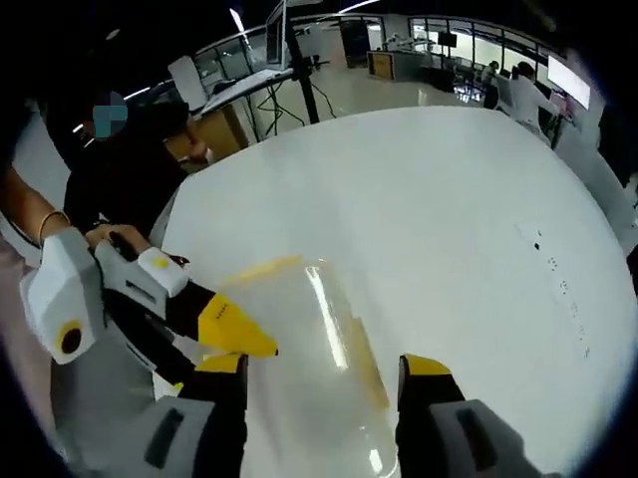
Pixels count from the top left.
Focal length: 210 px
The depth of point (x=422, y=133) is 0.359 m.
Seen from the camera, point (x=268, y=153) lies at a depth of 0.399 m.
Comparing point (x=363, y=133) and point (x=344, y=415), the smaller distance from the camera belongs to point (x=344, y=415).
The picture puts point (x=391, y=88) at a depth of 2.543 m.
